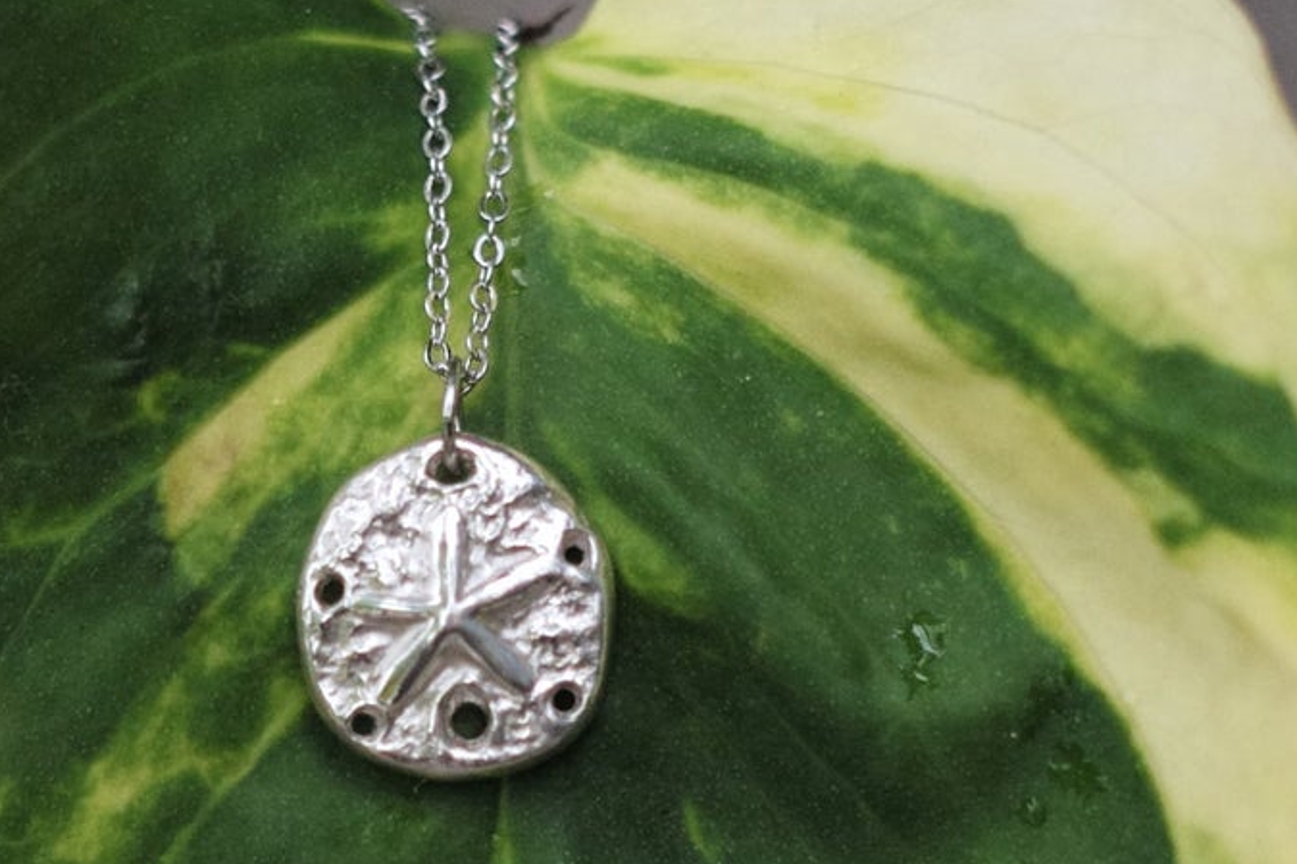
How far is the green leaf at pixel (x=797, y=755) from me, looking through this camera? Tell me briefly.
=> 18.5 centimetres.
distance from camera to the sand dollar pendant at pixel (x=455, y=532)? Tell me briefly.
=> About 18.8 centimetres.
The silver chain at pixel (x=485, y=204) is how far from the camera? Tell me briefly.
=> Close to 19.3 centimetres.
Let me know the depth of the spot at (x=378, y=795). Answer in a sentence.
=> It's 18.8 centimetres away.
